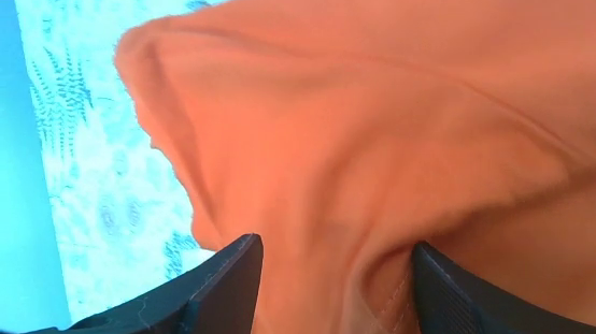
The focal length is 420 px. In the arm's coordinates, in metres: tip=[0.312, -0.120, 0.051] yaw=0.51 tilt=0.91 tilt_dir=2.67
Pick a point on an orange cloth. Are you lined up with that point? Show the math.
Orange cloth: at (474, 95)
Going straight down, the gripper lands at: (367, 233)
Gap right in the image ≈ 0.042 m
Gap up in the image ≈ 0.052 m
Image right, in the arm's axes = (cos(yaw), sin(yaw)) = (cos(0.51), sin(0.51)) = (0.873, 0.488)
Image up, in the arm's axes = (-sin(yaw), cos(yaw)) = (-0.488, 0.873)
Move = gap right × image right + gap up × image up = 0.042 × (0.873, 0.488) + 0.052 × (-0.488, 0.873) = (0.011, 0.066) m
Target = tip + move = (0.312, -0.120) + (0.011, 0.066) = (0.323, -0.054) m
Distance to move = √(0.011² + 0.066²) = 0.067 m
Lined up (within 0.02 m)? 0.067 ≥ 0.02, so no
